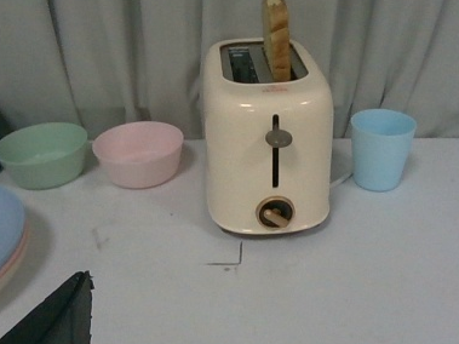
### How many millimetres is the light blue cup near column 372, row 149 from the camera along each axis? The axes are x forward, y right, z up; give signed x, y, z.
[566, 168, 20]

